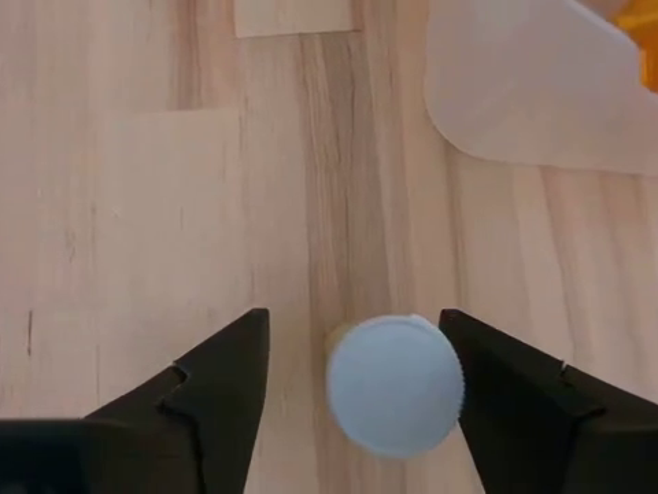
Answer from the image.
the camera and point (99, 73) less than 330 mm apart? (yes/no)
yes
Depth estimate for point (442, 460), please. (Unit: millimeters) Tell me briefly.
Roughly 132 mm.
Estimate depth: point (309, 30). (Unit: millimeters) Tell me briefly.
The depth is 159 mm.
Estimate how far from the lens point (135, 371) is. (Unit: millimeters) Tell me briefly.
Maybe 136 mm.
